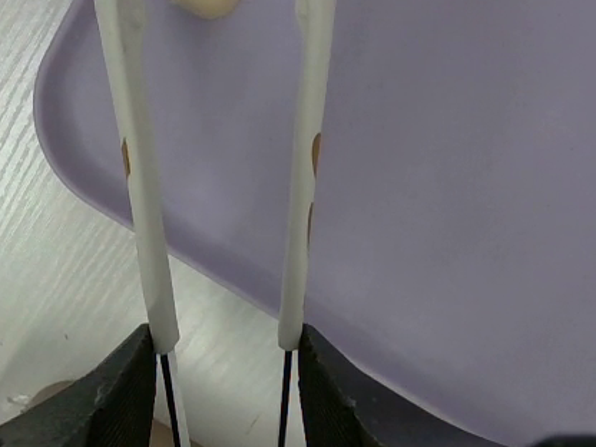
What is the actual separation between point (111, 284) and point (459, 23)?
0.495 ft

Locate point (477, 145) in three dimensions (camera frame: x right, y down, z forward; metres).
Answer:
(0.062, -0.027, 0.206)

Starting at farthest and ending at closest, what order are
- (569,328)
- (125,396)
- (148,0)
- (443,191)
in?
1. (569,328)
2. (443,191)
3. (148,0)
4. (125,396)

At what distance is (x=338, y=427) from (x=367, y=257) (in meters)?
0.127

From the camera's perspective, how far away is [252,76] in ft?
0.619

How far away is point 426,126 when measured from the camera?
0.202 m

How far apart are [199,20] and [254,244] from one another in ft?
0.256

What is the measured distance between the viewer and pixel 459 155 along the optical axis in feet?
0.677

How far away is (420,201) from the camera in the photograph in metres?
0.209

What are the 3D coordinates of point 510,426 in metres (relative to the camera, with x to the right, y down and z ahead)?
(0.090, 0.086, 0.243)

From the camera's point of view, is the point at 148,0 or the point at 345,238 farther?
the point at 345,238

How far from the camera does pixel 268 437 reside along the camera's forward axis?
0.765 feet

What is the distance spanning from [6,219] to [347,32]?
135 millimetres

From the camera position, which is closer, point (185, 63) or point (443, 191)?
point (185, 63)

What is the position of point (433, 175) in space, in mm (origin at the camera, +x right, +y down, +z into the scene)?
(48, -17, 207)

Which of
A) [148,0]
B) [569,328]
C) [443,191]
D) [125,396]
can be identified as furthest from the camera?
[569,328]

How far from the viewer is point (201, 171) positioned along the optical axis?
195 mm

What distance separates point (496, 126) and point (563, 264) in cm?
6.2

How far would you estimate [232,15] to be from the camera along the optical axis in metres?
0.183

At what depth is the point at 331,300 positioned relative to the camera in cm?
21.6

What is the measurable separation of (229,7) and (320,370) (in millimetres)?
119

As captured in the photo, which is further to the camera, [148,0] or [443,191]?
[443,191]

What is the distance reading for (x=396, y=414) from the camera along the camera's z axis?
89mm
